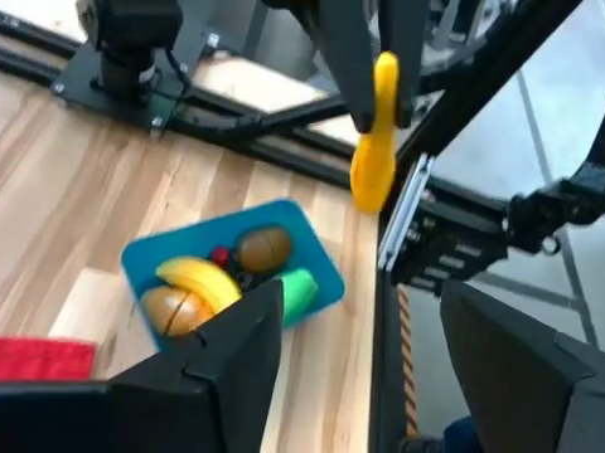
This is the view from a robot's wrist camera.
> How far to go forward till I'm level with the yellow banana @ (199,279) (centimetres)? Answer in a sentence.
In the pointing direction, the distance still to close between the jaws and the yellow banana @ (199,279) is 25.5 cm.
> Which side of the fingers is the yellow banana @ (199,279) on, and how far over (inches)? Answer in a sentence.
The lateral offset of the yellow banana @ (199,279) from the gripper fingertips is 5.5 in left.
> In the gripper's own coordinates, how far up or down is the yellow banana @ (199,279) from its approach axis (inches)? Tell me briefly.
It's 4.9 in down.
